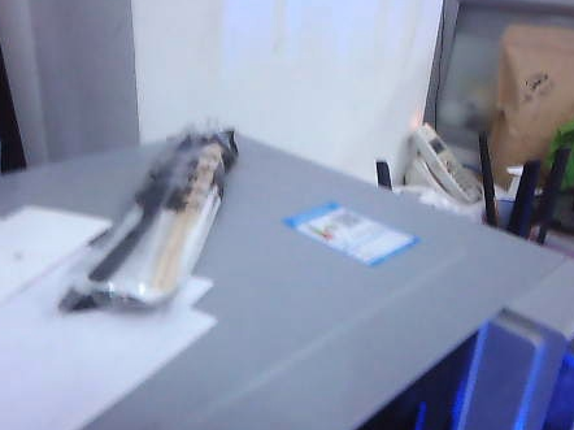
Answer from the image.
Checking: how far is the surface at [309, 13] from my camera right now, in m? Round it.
0.72 m, roughly.

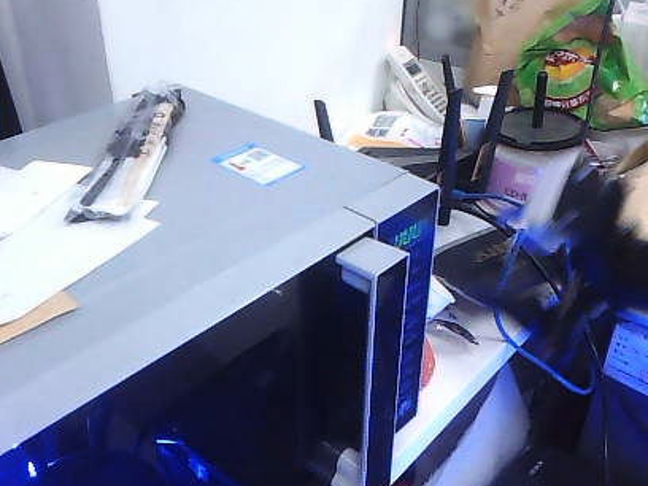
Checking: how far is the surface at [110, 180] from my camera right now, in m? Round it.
0.52 m, roughly.

